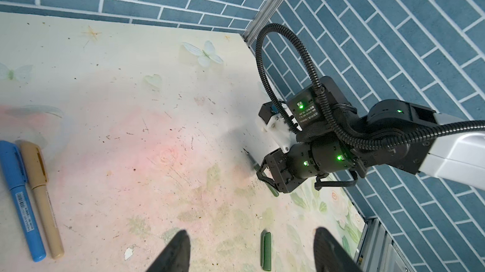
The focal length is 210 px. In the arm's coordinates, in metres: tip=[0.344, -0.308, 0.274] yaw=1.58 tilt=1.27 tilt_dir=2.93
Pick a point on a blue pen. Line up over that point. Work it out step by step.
Blue pen: at (8, 154)
Spot straight below the gripper: below the picture
Gap right in the picture ≈ -0.171 m
Gap up in the picture ≈ 0.113 m
Picture right, in the arm's axes = (cos(yaw), sin(yaw)) = (cos(1.58), sin(1.58)) = (-0.009, 1.000)
Picture up, in the arm's axes = (-sin(yaw), cos(yaw)) = (-1.000, -0.009)
Move = gap right · picture right + gap up · picture up = -0.171 · (-0.009, 1.000) + 0.113 · (-1.000, -0.009) = (-0.111, -0.172) m
Target = tip + move = (0.344, -0.308) + (-0.111, -0.172) = (0.233, -0.480) m
Distance to move = √((-0.111)² + (-0.172)²) = 0.205 m
Lined up before the move (within 0.02 m)? 0.205 ≥ 0.02, so no
